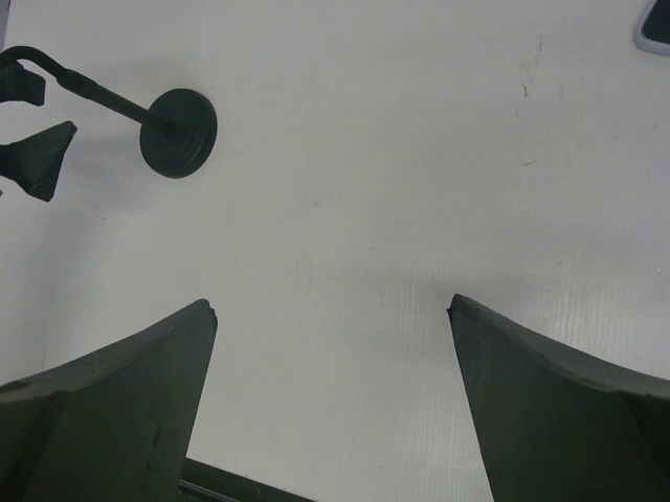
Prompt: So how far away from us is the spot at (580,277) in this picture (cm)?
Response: About 33.4cm

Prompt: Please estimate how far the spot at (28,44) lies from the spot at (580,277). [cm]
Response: About 84.3cm

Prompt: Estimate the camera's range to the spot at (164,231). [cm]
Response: About 50.8cm

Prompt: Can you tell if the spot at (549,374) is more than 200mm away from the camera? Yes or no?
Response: No

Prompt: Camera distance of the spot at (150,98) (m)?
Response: About 0.538m

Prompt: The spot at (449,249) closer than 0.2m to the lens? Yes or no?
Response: No

